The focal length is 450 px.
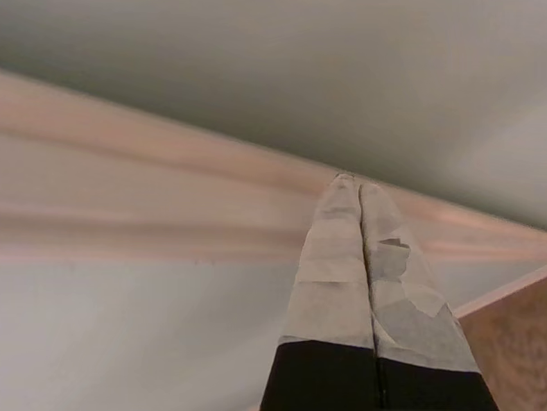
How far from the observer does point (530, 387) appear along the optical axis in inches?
28.44

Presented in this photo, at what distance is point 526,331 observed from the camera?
29.07 inches

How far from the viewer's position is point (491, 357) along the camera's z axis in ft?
2.518

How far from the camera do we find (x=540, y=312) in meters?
0.729

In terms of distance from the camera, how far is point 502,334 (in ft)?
2.499
